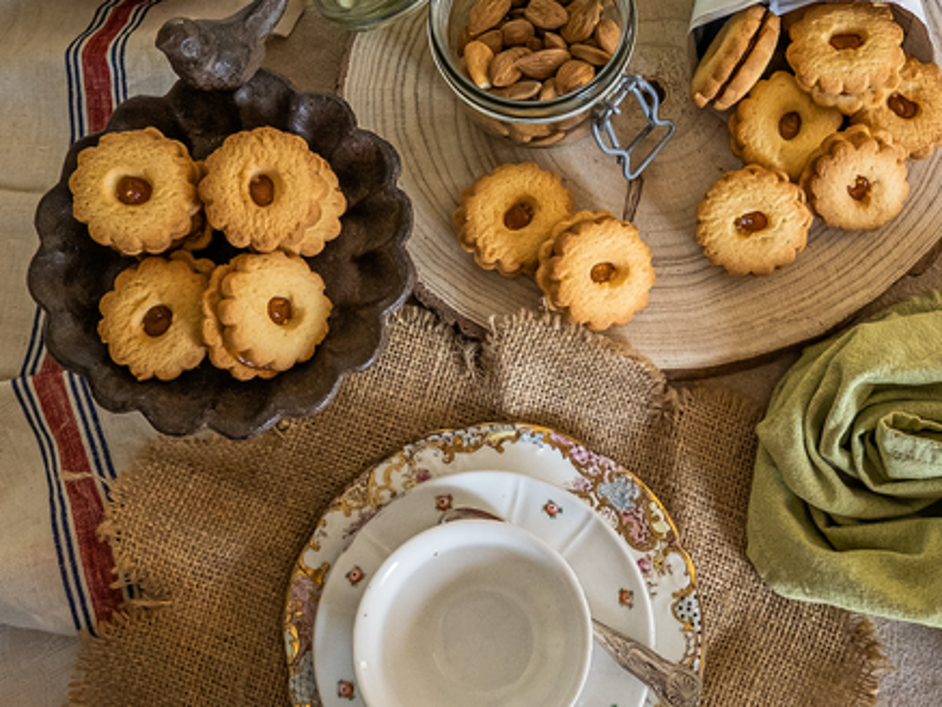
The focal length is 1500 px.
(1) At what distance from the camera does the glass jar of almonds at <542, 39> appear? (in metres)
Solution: 0.637m
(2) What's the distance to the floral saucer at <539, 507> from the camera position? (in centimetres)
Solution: 63.8cm
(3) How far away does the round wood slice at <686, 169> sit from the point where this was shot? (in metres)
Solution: 0.675m
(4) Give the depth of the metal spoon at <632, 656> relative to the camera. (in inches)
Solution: 24.3in
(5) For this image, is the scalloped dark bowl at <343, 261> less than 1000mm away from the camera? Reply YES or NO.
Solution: YES
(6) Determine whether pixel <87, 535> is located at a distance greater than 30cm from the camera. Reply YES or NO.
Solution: YES
